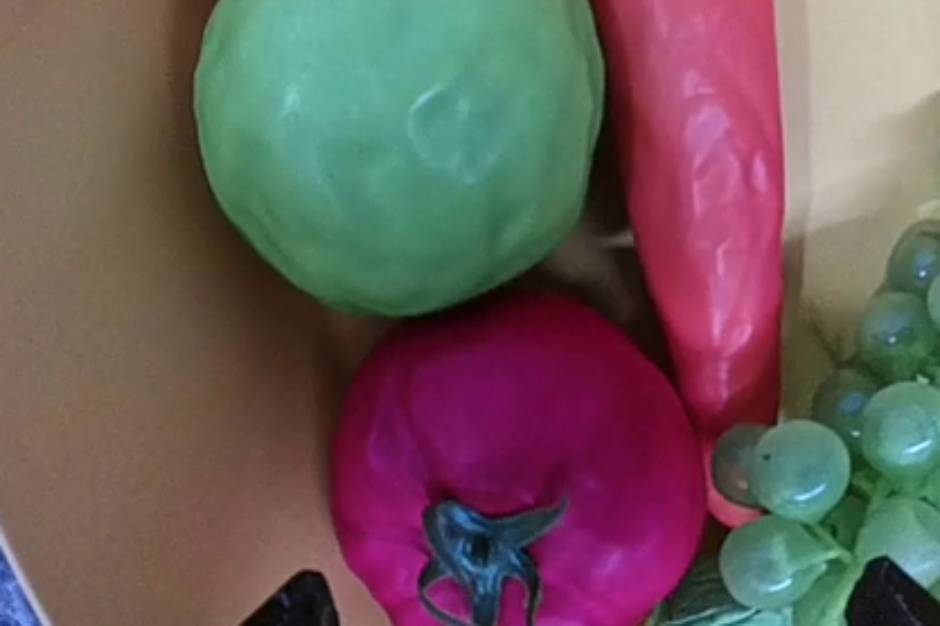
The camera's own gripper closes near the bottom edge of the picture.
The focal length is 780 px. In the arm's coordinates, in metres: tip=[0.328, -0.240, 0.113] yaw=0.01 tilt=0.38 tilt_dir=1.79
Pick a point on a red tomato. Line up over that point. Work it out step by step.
Red tomato: at (519, 462)
Spot straight below the gripper: (610, 511)
Error right in the image: about -0.015 m
Error up in the image: about 0.009 m
Image right, in the arm's axes = (cos(yaw), sin(yaw)) = (cos(0.01), sin(0.01)) = (1.000, 0.010)
Image up, in the arm's axes = (-sin(yaw), cos(yaw)) = (-0.010, 1.000)
Move = error right * image right + error up * image up = -0.015 * (1.000, 0.010) + 0.009 * (-0.010, 1.000) = (-0.015, 0.009) m
Target = tip + move = (0.328, -0.240) + (-0.015, 0.009) = (0.313, -0.231) m
Length of the move = sqrt((-0.015)^2 + 0.009^2) = 0.017 m
Already lined up (within 0.02 m)? 0.017 < 0.02, so yes
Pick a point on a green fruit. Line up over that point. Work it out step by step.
Green fruit: at (400, 75)
Spot straight below the gripper: (610, 511)
Error right in the image: about -0.029 m
Error up in the image: about 0.072 m
Image right, in the arm's axes = (cos(yaw), sin(yaw)) = (cos(0.01), sin(0.01)) = (1.000, 0.010)
Image up, in the arm's axes = (-sin(yaw), cos(yaw)) = (-0.010, 1.000)
Move = error right * image right + error up * image up = -0.029 * (1.000, 0.010) + 0.072 * (-0.010, 1.000) = (-0.030, 0.072) m
Target = tip + move = (0.328, -0.240) + (-0.030, 0.072) = (0.298, -0.168) m
Length of the move = sqrt((-0.030)^2 + 0.072^2) = 0.078 m
Already lined up (within 0.02 m)? 0.078 >= 0.02, so no
